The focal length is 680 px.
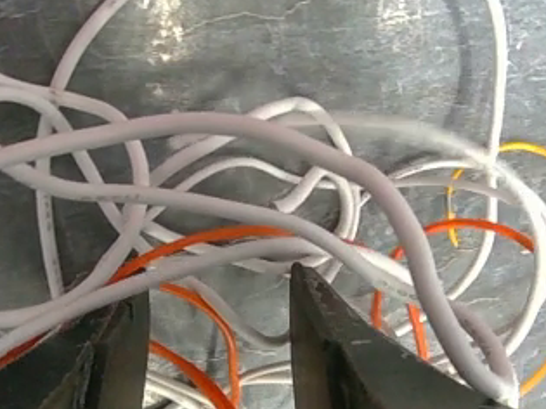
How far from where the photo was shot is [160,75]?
0.132 metres

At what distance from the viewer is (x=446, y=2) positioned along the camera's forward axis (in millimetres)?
153

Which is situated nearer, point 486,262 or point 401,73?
point 401,73

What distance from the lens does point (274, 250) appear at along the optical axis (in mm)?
156

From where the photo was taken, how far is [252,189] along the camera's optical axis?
0.153 meters

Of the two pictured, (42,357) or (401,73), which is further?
(401,73)

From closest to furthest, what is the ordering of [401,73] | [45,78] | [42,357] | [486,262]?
[42,357] → [45,78] → [401,73] → [486,262]

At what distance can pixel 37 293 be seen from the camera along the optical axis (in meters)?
0.140

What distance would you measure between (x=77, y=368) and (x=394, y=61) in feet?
0.326

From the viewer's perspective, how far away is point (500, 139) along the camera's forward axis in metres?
0.177

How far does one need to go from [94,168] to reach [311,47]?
0.052 meters

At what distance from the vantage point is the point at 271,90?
144 millimetres

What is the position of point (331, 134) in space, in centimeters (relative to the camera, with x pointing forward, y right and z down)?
(15.5, 1.3, -1.6)

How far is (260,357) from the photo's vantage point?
6.91 inches

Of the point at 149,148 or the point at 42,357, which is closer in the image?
the point at 42,357

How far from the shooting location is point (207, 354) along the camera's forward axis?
169 millimetres

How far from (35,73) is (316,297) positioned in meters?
0.066

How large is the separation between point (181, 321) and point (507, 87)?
9.8 centimetres

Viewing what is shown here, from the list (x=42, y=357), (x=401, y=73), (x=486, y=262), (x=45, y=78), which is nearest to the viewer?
(x=42, y=357)

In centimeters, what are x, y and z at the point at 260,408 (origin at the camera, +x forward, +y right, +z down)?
(18.2, -0.3, 5.4)

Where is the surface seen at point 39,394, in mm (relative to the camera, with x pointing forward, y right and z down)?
(81, -28, 23)

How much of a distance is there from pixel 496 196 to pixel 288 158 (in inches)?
2.45
